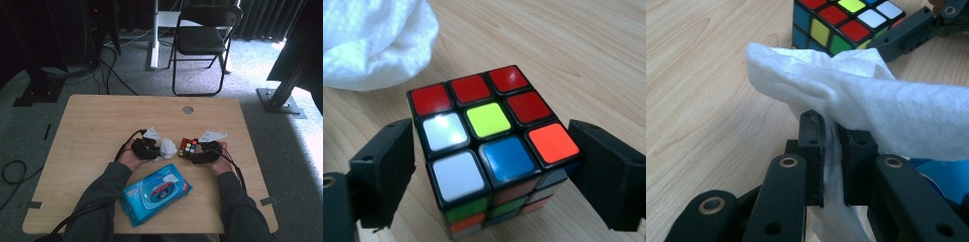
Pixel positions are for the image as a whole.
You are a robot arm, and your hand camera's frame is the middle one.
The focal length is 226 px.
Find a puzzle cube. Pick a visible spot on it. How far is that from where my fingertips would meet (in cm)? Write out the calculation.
Where the fingertips would meet: pixel (484, 136), depth ≈ 11.2 cm
Puzzle cube: pixel (491, 150), depth ≈ 7.4 cm
Ahead = object depth - fingertip depth = 7.4 - 11.2 = -3.8 cm
Right of the fingertips ≈ -0.1 cm
Down from the fingertips ≈ 0.2 cm
Straight-line distance = sqrt(ahead^2 + right^2 + down^2) = sqrt((-3.8)^2 + (-0.1)^2 + 0.2^2) = 3.8 cm
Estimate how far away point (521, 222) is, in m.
0.120
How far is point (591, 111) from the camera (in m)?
0.168
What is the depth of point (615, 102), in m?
0.173
